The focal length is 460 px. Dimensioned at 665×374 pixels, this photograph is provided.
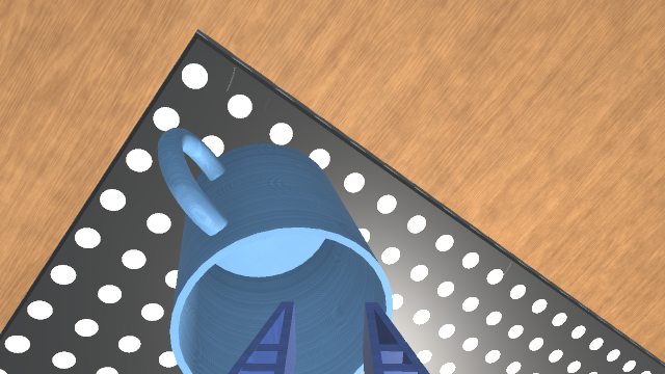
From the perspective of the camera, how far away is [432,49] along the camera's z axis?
3.740 ft

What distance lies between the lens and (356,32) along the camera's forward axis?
1.083 metres

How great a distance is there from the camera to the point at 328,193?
0.223m

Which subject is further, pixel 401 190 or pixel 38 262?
pixel 38 262

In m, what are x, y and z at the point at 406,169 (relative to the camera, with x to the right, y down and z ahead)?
(0.201, -0.046, 1.252)

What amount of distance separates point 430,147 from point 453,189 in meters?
0.155

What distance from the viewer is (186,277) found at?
0.569ft

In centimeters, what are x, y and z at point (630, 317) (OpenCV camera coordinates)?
(108.9, 47.7, 169.7)

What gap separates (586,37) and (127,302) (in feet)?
4.315

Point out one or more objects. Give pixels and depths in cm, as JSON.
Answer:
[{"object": "mug", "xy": [269, 267], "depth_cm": 29.3}]

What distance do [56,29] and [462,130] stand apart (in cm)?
97.5

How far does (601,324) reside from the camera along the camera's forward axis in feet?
1.286

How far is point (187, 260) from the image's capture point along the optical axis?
0.610ft

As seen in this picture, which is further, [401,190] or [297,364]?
[401,190]

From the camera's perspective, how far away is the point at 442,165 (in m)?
1.272

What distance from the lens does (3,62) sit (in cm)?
94.6

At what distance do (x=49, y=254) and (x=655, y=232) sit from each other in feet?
5.971

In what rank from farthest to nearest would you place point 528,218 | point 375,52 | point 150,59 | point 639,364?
point 528,218 → point 375,52 → point 150,59 → point 639,364
